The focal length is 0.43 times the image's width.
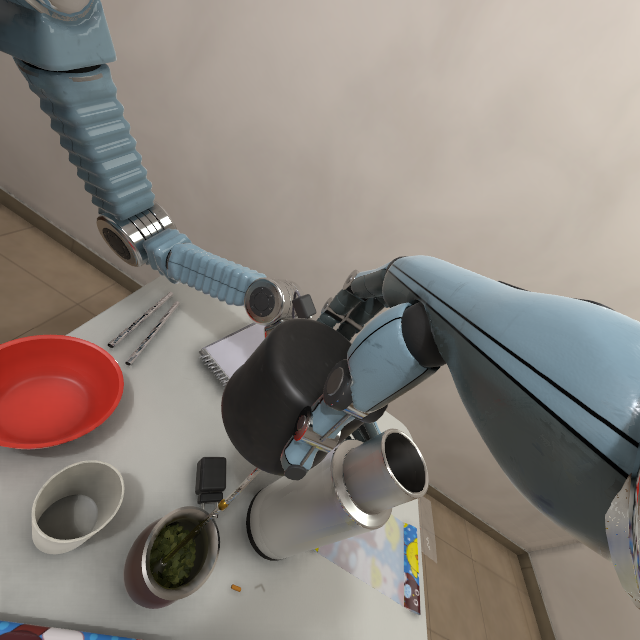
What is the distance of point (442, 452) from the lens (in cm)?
157.6

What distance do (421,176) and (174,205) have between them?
90.1 centimetres

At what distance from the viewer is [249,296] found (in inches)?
16.02

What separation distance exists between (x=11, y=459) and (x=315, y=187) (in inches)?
37.62

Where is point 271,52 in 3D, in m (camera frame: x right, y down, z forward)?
(-0.136, -0.751, 0.825)

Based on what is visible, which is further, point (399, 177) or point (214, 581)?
point (399, 177)

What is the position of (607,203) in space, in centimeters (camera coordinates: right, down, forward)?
(83.5, -33.8, 85.3)

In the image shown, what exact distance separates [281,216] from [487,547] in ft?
7.463

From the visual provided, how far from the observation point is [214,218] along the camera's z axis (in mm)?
1125

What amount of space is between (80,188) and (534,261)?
1.712m

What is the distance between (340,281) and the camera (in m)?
1.159

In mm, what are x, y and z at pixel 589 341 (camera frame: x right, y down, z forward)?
(50, 4, 54)

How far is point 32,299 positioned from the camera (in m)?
1.123

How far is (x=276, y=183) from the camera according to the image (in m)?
1.010

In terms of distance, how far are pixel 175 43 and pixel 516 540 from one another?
2967 millimetres

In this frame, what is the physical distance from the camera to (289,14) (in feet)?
2.544

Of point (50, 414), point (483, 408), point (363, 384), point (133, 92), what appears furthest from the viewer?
point (133, 92)

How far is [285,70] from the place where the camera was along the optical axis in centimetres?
84.0

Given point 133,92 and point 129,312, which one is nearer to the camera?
point 129,312

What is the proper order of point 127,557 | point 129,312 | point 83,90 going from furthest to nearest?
point 129,312
point 83,90
point 127,557

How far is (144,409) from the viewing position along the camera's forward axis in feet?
1.426

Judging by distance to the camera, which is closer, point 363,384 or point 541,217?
point 363,384

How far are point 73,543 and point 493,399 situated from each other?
36.8 centimetres
